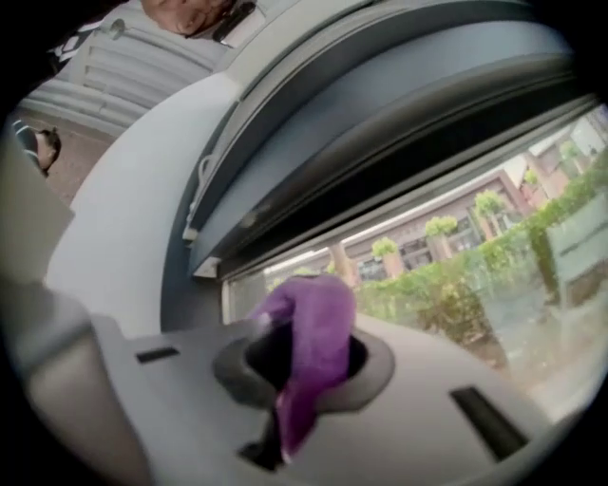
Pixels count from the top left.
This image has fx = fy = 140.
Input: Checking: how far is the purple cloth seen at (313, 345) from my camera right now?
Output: 6.5 cm.
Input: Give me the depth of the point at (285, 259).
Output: 18.1 cm.
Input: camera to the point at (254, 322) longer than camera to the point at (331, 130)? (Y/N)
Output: Y.
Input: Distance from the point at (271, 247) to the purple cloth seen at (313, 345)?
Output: 11.4 cm.
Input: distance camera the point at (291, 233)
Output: 14.2 cm.
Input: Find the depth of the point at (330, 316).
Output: 7.2 cm.
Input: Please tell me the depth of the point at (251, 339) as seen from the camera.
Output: 6.0 cm.
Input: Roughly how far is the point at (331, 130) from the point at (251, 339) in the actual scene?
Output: 10.7 cm.
